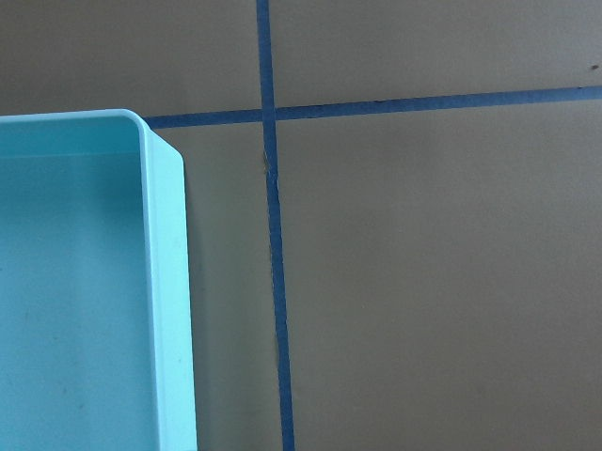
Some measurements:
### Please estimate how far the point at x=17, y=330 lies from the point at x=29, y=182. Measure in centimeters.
About 12.3 centimeters

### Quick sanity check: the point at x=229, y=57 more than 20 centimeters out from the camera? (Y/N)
Y

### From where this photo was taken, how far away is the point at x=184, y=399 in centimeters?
About 32.8 centimeters

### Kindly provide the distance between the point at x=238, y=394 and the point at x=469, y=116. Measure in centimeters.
About 29.6 centimeters

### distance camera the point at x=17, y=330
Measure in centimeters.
About 35.9 centimeters

